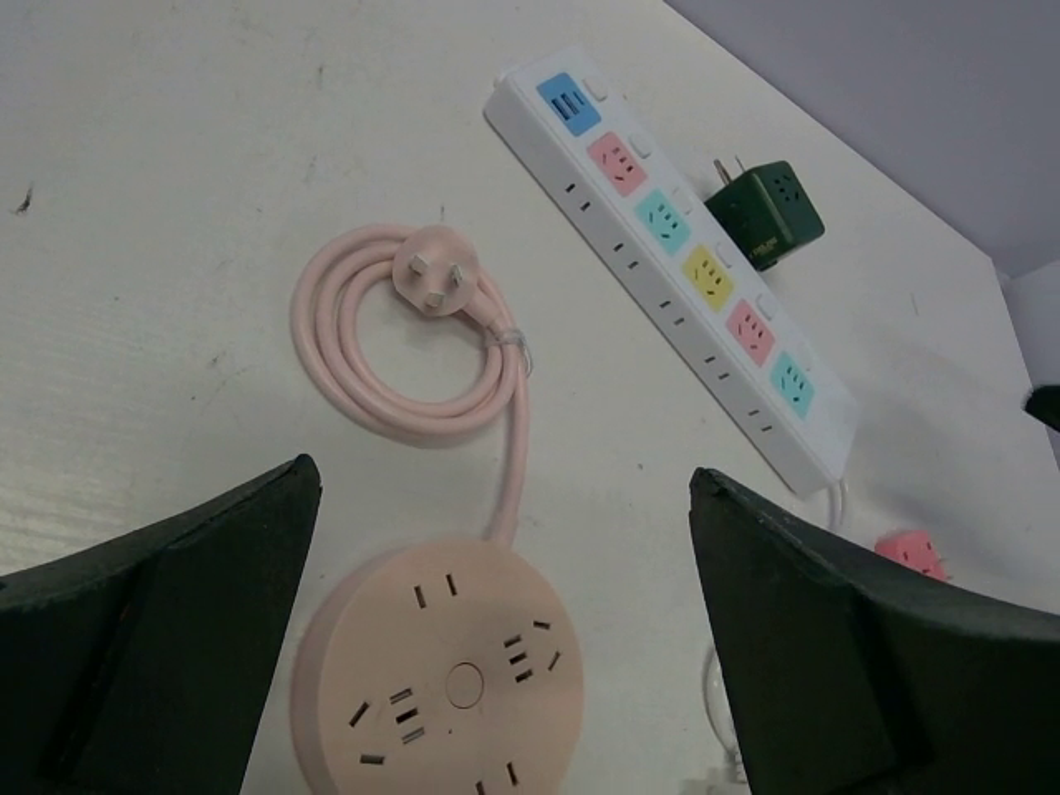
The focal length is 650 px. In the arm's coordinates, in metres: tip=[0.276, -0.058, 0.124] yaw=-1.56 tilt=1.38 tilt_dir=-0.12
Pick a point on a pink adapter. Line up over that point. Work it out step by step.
Pink adapter: at (439, 683)
Where the gripper would land: (337, 562)
Error right in the picture ~ 0.032 m
Error up in the picture ~ -0.040 m
Picture right, in the arm's axes = (cos(yaw), sin(yaw)) = (cos(-1.56), sin(-1.56)) = (0.011, -1.000)
Picture up, in the arm's axes = (-sin(yaw), cos(yaw)) = (1.000, 0.011)
Move = error right * picture right + error up * picture up = 0.032 * (0.011, -1.000) + (-0.040) * (1.000, 0.011) = (-0.040, -0.032) m
Goal = tip + move = (0.276, -0.058) + (-0.040, -0.032) = (0.236, -0.090) m
Length of the move = sqrt((-0.040)**2 + (-0.032)**2) = 0.051 m
Lined up before moving (within 0.02 m)? 0.051 >= 0.02, so no
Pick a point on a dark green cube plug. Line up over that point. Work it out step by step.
Dark green cube plug: at (764, 207)
Where the gripper would land: (337, 562)
Error right in the picture ~ 0.216 m
Error up in the picture ~ 0.237 m
Picture right, in the arm's axes = (cos(yaw), sin(yaw)) = (cos(-1.56), sin(-1.56)) = (0.011, -1.000)
Picture up, in the arm's axes = (-sin(yaw), cos(yaw)) = (1.000, 0.011)
Move = error right * picture right + error up * picture up = 0.216 * (0.011, -1.000) + 0.237 * (1.000, 0.011) = (0.239, -0.213) m
Goal = tip + move = (0.276, -0.058) + (0.239, -0.213) = (0.515, -0.271) m
Length of the move = sqrt(0.239**2 + (-0.213)**2) = 0.320 m
Lined up before moving (within 0.02 m)? 0.320 >= 0.02, so no
